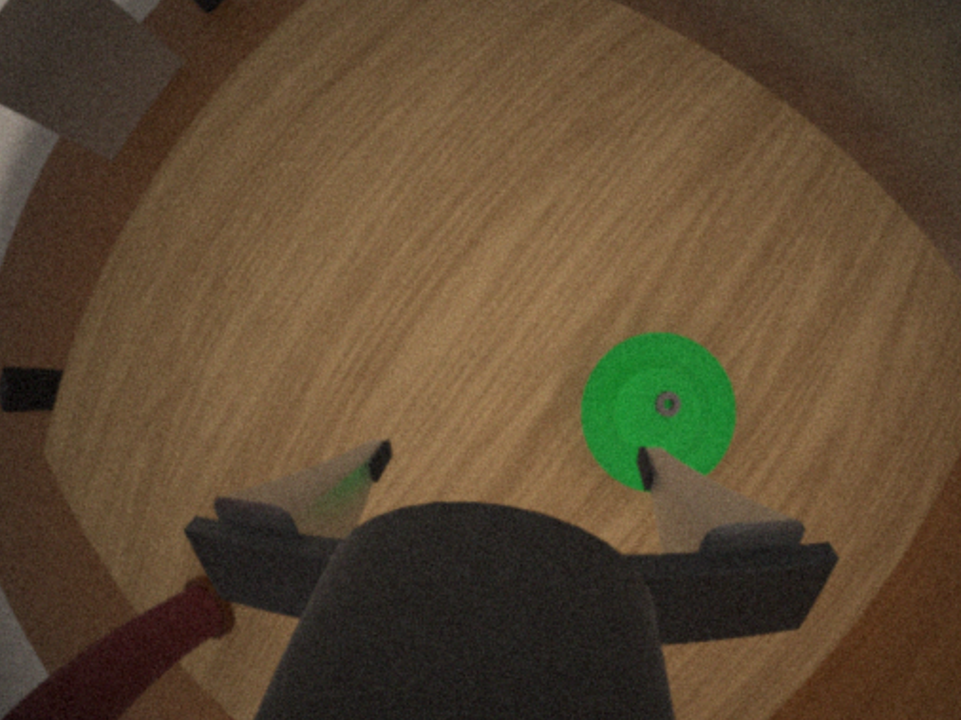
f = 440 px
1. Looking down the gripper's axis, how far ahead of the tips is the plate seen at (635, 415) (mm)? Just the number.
268
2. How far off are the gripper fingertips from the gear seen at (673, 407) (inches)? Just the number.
12.2
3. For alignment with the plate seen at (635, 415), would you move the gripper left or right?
right
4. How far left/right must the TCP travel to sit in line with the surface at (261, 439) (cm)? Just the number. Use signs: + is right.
-32.1
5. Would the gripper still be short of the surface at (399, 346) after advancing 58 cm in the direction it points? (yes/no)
No.
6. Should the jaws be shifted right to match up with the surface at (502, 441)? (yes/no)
No.
